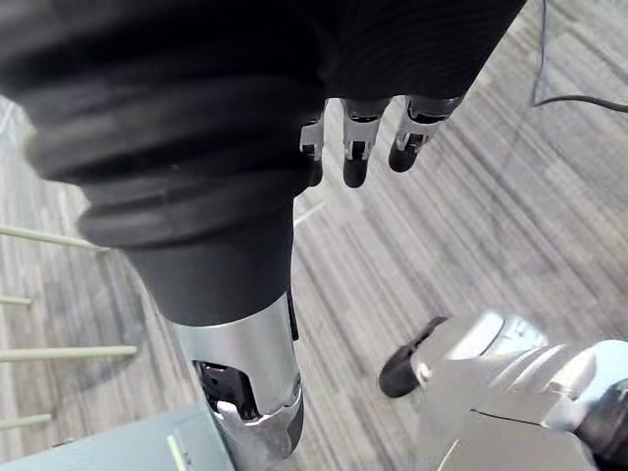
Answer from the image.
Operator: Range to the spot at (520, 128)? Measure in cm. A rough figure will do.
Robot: Roughly 62 centimetres from the viewpoint.
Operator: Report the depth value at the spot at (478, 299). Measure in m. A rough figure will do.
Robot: It's 0.58 metres away.
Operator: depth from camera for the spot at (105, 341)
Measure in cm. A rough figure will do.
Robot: About 91 centimetres from the camera.
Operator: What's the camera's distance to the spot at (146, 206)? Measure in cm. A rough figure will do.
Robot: 5 centimetres or so.
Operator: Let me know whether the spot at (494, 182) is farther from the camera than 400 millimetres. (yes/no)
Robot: yes
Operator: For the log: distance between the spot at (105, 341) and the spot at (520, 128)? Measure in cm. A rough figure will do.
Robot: My estimate is 122 centimetres.
